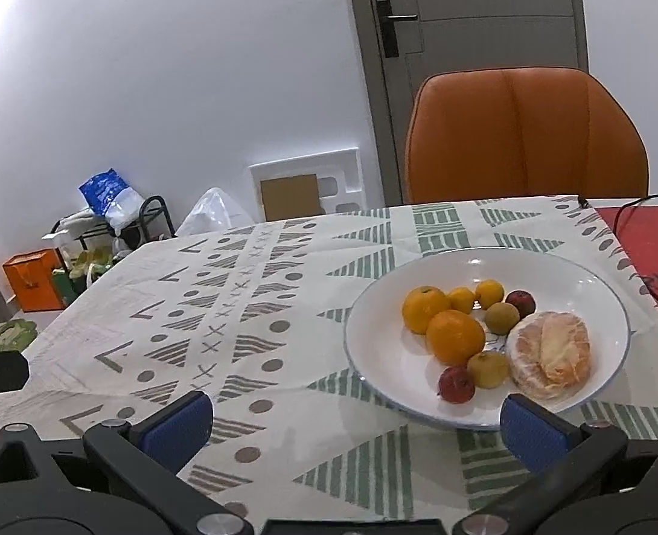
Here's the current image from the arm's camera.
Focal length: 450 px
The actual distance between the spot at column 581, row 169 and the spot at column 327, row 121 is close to four feet.
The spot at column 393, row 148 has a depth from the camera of six feet.
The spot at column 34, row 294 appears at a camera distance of seven feet.
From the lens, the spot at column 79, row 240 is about seven feet away.
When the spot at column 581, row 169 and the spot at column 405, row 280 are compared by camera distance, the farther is the spot at column 581, row 169.
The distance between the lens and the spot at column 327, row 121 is six feet.
